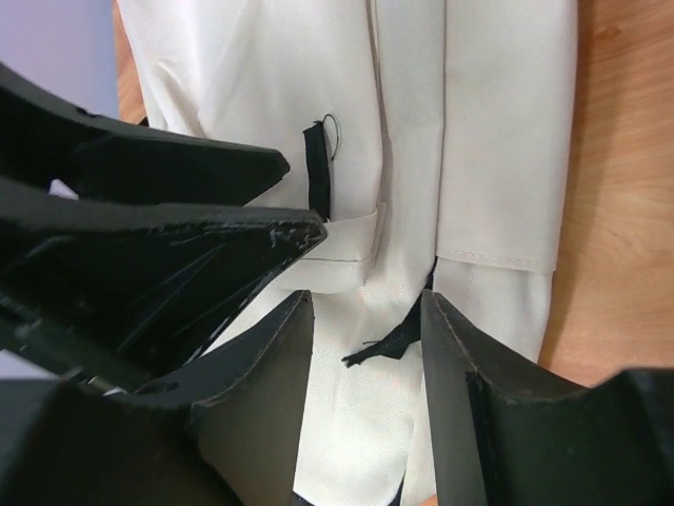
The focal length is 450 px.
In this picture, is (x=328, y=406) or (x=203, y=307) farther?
(x=328, y=406)

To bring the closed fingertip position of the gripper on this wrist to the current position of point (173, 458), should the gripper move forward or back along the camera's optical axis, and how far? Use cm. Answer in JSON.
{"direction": "back", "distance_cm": 9.5}

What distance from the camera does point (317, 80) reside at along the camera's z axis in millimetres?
188

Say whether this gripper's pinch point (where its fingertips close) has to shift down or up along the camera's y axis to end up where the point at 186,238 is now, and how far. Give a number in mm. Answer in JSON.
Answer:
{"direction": "up", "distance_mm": 22}

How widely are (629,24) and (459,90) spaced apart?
0.07m

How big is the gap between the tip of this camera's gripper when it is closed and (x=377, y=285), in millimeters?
67

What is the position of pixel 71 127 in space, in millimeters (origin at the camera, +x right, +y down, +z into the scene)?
(-96, -46, 168)

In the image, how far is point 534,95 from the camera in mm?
151

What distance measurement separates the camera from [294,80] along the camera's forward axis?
194 mm

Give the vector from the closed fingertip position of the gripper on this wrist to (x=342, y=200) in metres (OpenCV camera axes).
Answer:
(-0.001, -0.040, 0.050)

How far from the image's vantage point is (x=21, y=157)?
16.8 cm

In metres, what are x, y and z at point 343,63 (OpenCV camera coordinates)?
(0.003, -0.076, 0.180)

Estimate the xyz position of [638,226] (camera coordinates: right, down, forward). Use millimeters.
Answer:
(115, -10, 163)

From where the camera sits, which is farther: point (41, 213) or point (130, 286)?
point (130, 286)

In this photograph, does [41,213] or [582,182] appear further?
[582,182]

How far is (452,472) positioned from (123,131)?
165 millimetres

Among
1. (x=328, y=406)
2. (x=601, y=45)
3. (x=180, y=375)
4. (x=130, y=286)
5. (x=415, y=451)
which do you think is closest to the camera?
(x=180, y=375)

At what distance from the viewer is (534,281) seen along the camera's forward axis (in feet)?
0.59

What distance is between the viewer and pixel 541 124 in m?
0.15

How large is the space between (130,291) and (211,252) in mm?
28

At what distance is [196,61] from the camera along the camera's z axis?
0.850ft

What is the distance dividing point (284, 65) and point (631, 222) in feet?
0.51

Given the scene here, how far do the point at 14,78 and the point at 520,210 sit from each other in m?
0.19

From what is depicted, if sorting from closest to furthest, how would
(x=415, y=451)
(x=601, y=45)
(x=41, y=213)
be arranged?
(x=41, y=213)
(x=601, y=45)
(x=415, y=451)

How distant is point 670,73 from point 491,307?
4.30 inches

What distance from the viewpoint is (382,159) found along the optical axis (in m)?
0.20

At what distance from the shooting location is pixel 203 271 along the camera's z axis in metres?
0.15
